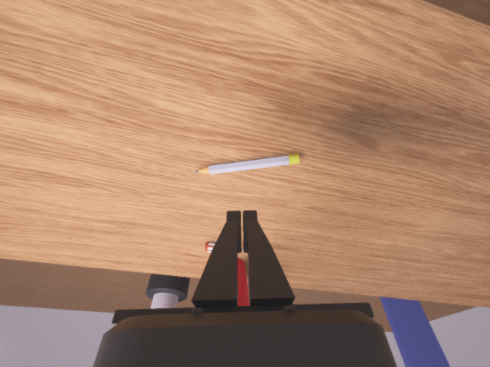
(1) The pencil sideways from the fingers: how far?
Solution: right by 11 mm
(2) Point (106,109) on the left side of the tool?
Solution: yep
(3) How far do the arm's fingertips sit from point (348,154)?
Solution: roughly 162 mm
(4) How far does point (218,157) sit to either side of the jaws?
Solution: left by 24 mm
